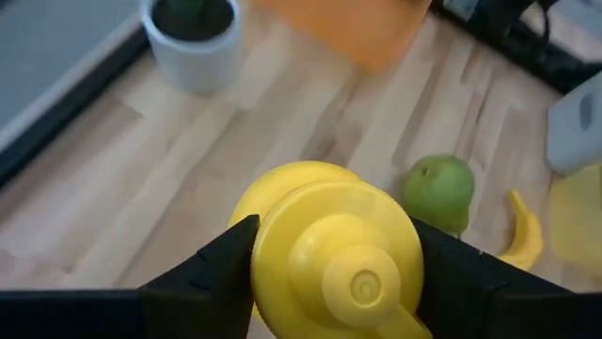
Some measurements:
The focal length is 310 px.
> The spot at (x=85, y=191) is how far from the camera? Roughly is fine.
0.30 m.
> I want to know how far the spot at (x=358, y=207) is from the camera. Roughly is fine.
0.08 m.
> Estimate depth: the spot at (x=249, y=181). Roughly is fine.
0.34 m.
